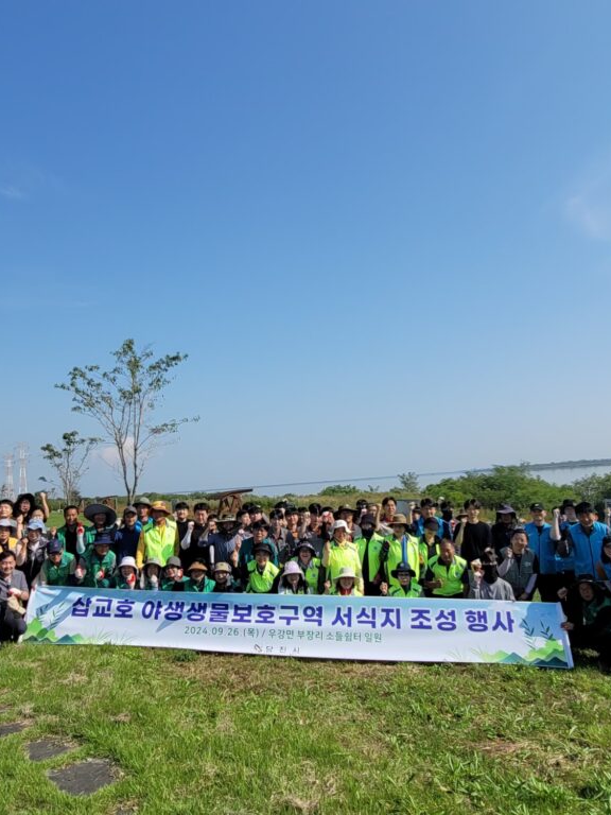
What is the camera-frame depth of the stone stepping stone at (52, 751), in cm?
437.9
